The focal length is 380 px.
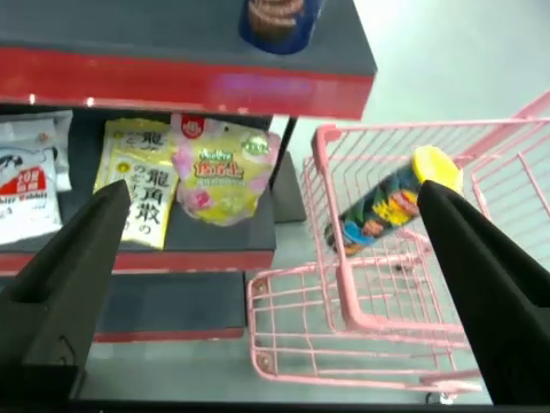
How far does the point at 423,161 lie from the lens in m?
0.466

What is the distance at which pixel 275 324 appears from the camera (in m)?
1.103

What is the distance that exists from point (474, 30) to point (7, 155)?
2.581 meters

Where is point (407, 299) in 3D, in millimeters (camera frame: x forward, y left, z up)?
(1259, -426, -304)

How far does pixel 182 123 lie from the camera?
0.568m

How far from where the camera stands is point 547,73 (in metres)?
2.298

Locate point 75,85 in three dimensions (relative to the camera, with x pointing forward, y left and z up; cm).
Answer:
(29.3, 16.3, 9.8)

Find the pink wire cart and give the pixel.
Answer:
(380,310)

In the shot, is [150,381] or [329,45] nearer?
[329,45]

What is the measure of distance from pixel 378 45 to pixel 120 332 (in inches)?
75.31

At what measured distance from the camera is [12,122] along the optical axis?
2.090ft

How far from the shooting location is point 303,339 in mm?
1101

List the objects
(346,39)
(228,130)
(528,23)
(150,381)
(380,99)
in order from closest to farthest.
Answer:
(346,39) → (228,130) → (150,381) → (380,99) → (528,23)

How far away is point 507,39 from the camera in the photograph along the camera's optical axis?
237.3cm

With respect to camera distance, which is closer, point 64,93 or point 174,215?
point 64,93

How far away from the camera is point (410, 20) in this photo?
2.262 meters

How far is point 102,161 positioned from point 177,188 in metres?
0.154

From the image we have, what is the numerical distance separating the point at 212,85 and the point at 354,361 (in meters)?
1.013
